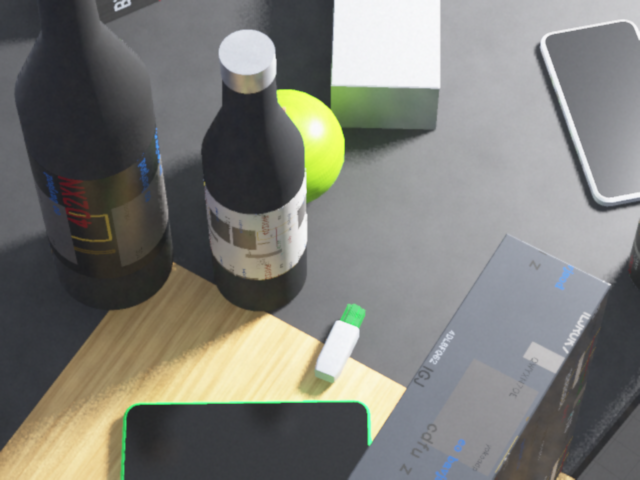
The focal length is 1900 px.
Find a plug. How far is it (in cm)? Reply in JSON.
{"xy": [339, 344], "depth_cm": 117.2}
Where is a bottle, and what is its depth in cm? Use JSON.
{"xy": [254, 182], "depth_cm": 107.6}
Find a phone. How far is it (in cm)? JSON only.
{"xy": [601, 103], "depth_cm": 127.4}
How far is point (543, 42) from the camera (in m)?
1.302
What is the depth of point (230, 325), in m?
1.193
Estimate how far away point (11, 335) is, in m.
1.193
